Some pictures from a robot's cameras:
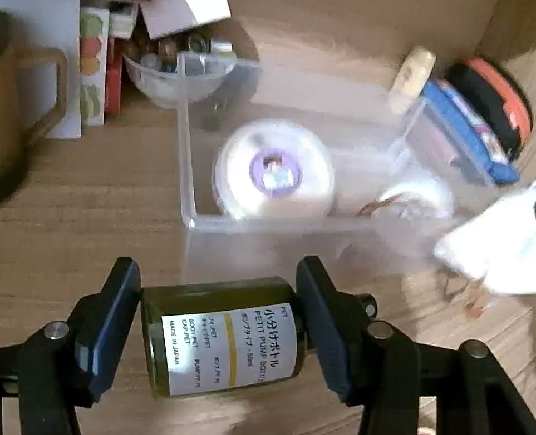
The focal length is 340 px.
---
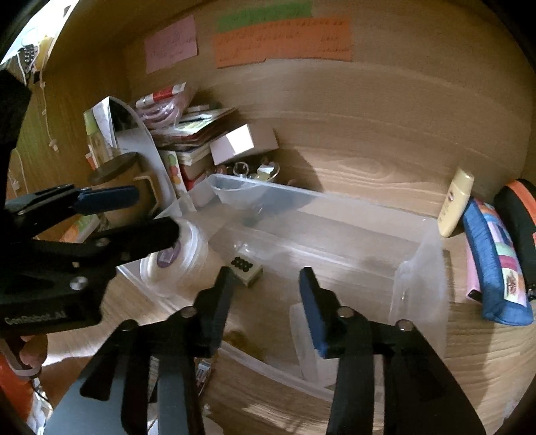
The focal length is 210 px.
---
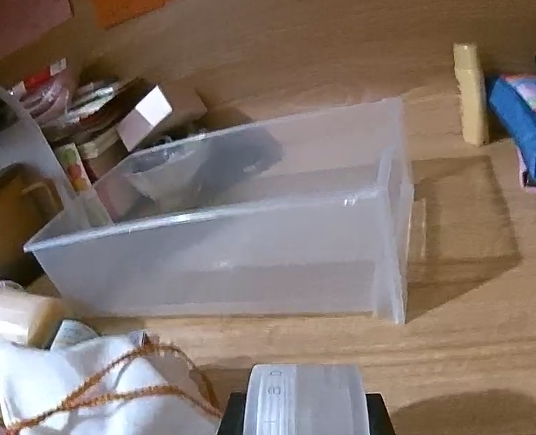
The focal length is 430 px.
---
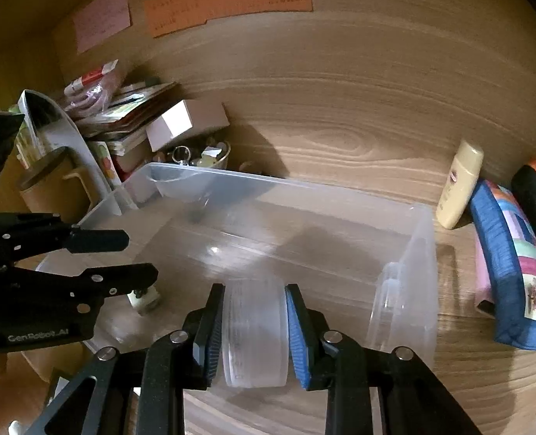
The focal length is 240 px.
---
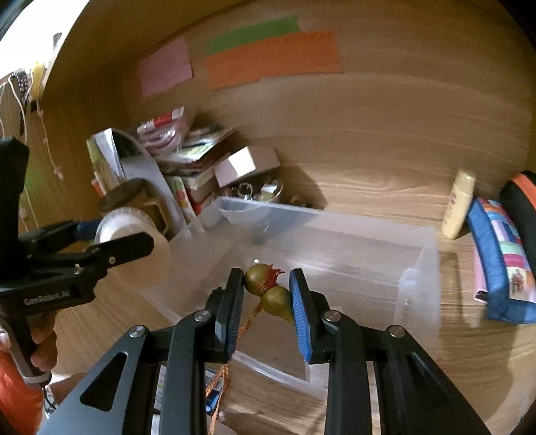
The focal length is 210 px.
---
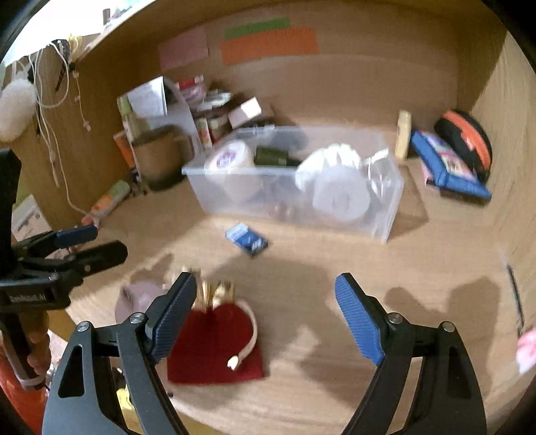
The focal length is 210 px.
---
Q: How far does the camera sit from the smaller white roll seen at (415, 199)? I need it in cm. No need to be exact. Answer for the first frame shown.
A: Roughly 24cm.
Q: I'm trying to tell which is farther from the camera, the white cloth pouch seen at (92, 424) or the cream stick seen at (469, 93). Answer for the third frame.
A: the cream stick
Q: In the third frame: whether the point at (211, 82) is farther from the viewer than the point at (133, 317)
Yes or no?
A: Yes.
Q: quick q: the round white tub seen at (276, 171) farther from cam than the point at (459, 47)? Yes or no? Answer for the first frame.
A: No.
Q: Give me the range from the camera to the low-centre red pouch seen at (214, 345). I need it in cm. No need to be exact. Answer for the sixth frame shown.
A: It's roughly 14cm from the lens.
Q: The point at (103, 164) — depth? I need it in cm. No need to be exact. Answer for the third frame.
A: Approximately 44cm.
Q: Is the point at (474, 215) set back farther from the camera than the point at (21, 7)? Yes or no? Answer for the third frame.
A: No.
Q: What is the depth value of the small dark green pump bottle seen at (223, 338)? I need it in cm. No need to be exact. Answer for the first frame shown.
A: That's 9cm.
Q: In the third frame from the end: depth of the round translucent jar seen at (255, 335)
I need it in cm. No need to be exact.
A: I'd estimate 9cm.
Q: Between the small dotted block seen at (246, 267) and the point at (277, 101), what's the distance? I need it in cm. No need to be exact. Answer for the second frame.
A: Somewhere around 23cm.
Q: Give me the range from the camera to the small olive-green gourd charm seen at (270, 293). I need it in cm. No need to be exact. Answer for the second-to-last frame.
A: 10cm, roughly.
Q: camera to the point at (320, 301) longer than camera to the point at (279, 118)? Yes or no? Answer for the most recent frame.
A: No.
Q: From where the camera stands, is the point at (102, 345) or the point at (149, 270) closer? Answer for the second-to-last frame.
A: The point at (149, 270) is in front.
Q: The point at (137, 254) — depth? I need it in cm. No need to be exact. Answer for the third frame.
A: Estimated at 25cm.
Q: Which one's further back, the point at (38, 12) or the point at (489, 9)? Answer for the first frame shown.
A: The point at (489, 9) sits farther back.
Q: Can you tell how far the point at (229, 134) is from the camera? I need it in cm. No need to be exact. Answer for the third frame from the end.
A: It's roughly 30cm from the lens.
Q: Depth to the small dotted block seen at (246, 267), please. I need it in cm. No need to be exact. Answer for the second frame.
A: Estimated at 20cm.
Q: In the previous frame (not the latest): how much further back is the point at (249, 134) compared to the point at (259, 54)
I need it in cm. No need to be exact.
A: Just about 9cm.
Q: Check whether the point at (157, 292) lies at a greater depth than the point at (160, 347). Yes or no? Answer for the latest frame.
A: Yes.
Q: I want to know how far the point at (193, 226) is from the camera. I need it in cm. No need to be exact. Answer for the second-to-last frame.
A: Roughly 24cm from the viewpoint.
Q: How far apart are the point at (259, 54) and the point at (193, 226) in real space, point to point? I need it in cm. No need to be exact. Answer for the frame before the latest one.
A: Around 25cm, point to point.
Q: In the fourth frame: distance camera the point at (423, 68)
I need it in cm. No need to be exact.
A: Around 17cm.
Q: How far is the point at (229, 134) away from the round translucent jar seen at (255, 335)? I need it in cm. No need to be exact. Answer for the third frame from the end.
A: Estimated: 26cm.
